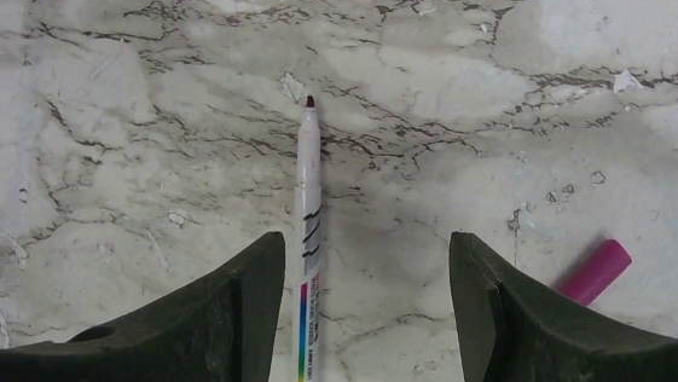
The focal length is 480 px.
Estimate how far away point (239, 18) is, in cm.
17.0
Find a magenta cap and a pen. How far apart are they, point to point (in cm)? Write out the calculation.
Magenta cap: at (608, 261), depth ≈ 18.3 cm
Pen: at (307, 174), depth ≈ 17.5 cm
Difference across the image ≈ 11.9 cm
Depth difference = 18.3 - 17.5 = 0.8 cm
Distance = √(difference across the image² + depth difference²) = √(11.9² + 0.8²) = 11.9 cm
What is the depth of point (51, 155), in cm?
18.1
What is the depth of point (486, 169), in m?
0.183
